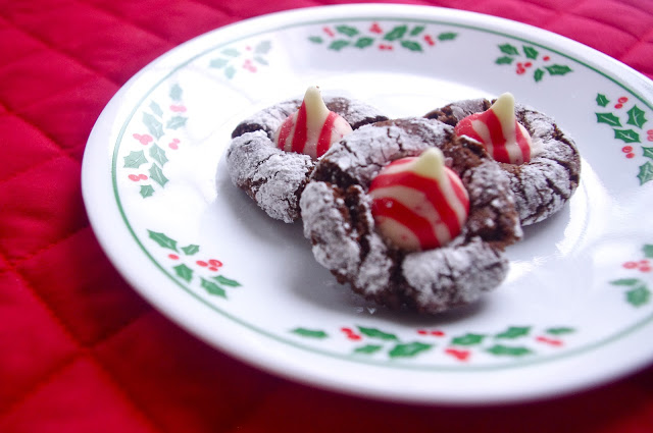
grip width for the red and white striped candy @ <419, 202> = 1 inch
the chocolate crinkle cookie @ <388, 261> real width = 2 inches
